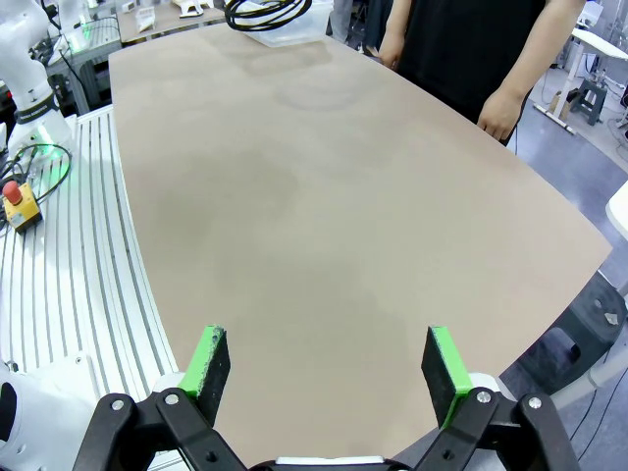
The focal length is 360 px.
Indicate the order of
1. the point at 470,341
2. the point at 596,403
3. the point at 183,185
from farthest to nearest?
the point at 596,403 → the point at 183,185 → the point at 470,341

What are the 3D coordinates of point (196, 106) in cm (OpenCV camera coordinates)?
(-22.1, -25.5, 60.1)

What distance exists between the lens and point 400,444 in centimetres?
26.3

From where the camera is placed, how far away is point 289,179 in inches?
18.58

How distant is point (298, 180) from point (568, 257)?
39.3 centimetres

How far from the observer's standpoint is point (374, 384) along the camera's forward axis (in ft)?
0.982

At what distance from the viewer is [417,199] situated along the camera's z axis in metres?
0.457

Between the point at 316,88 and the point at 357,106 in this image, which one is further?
the point at 316,88

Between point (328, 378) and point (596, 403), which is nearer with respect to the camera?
point (328, 378)

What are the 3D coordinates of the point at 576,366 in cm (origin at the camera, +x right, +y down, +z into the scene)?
(89.2, 42.0, 92.0)

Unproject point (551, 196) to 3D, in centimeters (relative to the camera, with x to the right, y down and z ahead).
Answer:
(38.4, -7.6, 48.1)

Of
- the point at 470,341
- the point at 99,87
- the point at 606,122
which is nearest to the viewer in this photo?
the point at 470,341

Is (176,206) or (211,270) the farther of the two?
(176,206)

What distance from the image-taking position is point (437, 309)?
1.150ft

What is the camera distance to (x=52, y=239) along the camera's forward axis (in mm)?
572

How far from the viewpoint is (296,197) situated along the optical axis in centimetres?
44.8

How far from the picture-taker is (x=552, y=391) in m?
1.035

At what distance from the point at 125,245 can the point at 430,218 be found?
506 mm

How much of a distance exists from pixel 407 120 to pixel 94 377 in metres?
0.659

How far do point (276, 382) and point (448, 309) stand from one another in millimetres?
191

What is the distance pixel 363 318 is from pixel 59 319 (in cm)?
49.0

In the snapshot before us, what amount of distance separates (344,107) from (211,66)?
1.192ft

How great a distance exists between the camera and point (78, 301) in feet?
1.616
